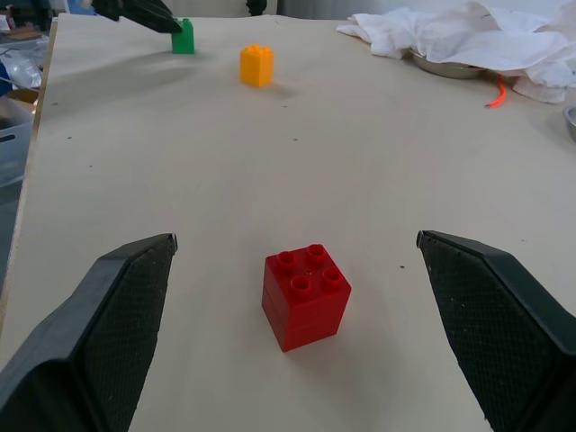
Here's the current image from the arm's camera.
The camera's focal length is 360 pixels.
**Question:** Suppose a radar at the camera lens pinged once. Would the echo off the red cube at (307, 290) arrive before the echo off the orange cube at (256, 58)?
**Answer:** Yes.

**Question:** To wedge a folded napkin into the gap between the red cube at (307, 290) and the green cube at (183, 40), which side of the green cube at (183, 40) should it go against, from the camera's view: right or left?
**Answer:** Right.

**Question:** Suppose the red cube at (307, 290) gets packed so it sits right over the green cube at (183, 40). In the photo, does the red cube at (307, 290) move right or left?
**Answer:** Left.

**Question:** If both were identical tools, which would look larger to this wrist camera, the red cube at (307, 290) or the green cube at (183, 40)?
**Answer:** The red cube.

